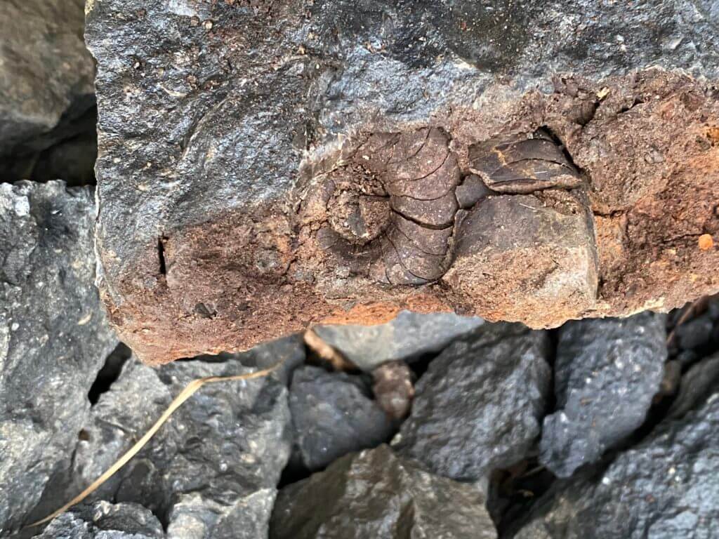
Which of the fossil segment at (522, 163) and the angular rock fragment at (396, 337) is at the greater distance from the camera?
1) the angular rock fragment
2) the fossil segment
1) the angular rock fragment
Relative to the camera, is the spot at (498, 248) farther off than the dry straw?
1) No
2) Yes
1) No
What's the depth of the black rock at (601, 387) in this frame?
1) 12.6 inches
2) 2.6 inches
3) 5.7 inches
1) 12.6 inches
